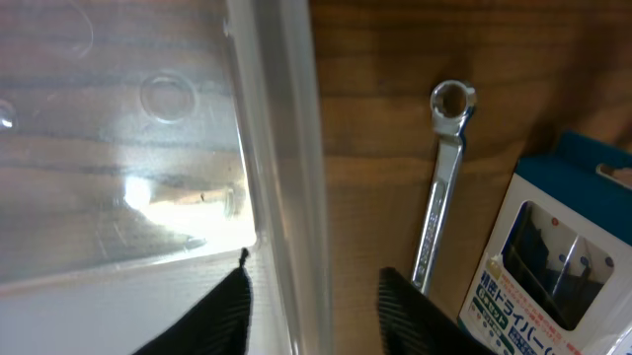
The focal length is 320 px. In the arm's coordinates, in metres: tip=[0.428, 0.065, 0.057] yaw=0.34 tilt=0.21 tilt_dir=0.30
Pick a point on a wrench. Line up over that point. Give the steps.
Wrench: at (448, 124)
Spot straight below the gripper: (283, 189)
Error right in the picture ≈ 0.076 m
Error up in the picture ≈ 0.031 m
Picture right, in the arm's axes = (cos(yaw), sin(yaw)) = (cos(0.34), sin(0.34)) = (0.943, 0.333)
Picture up, in the arm's axes = (-sin(yaw), cos(yaw)) = (-0.333, 0.943)
Move = error right × picture right + error up × picture up = 0.076 × (0.943, 0.333) + 0.031 × (-0.333, 0.943) = (0.061, 0.055) m
Goal = tip + move = (0.428, 0.065) + (0.061, 0.055) = (0.489, 0.120) m
Distance to move = √(0.061² + 0.055²) = 0.082 m
Lined up before moving (within 0.02 m)? 0.082 ≥ 0.02, so no
